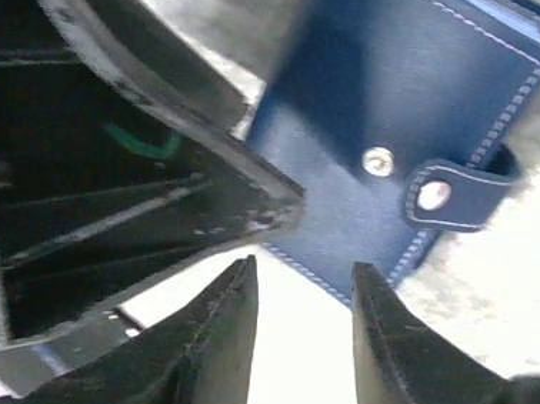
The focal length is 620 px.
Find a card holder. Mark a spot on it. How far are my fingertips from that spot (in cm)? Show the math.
Where the fingertips would meet: pixel (301, 272), depth ≈ 14.9 cm
Card holder: pixel (422, 50), depth ≈ 16.4 cm
Ahead = object depth - fingertip depth = 16.4 - 14.9 = 1.5 cm
Right of the fingertips ≈ 3.1 cm
Down from the fingertips ≈ -5.7 cm
Straight-line distance = √(ahead² + right² + down²) = √(1.5² + 3.1² + (-5.7)²) = 6.7 cm
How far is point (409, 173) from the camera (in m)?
0.179
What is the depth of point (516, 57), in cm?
15.4
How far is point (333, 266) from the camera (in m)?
0.202
